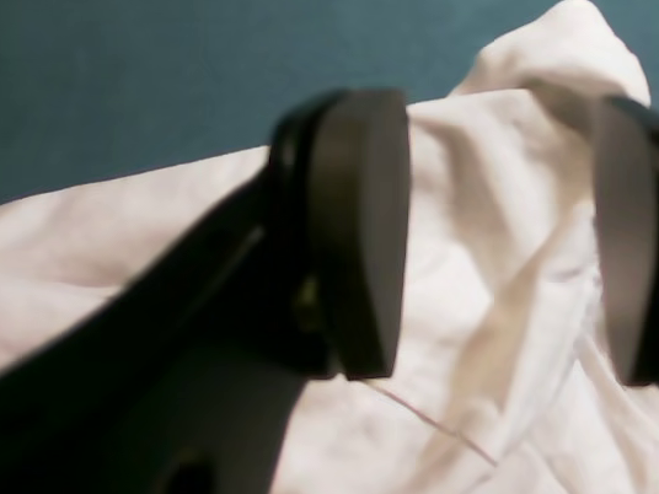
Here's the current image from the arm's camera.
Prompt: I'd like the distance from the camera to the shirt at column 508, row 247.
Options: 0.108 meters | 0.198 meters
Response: 0.198 meters

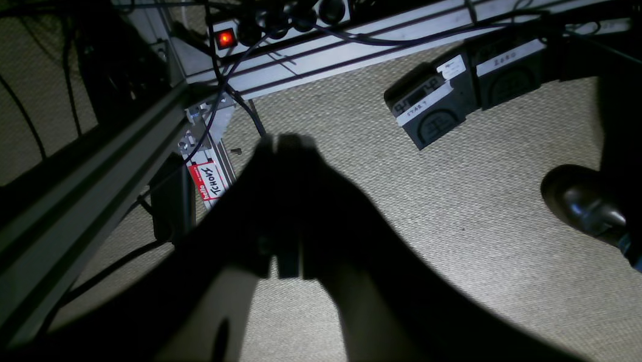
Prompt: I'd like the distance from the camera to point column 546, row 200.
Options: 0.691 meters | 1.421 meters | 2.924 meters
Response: 0.691 meters

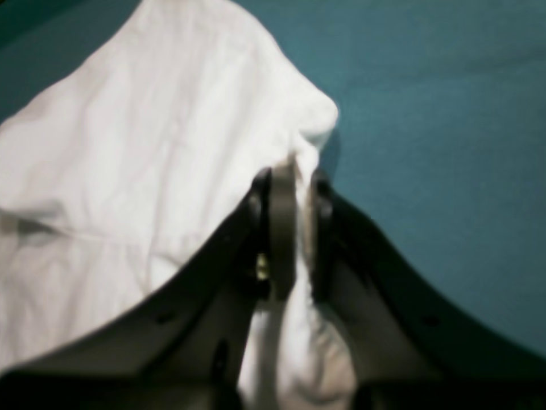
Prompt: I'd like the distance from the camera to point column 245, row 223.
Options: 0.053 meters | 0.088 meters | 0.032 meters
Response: 0.088 meters

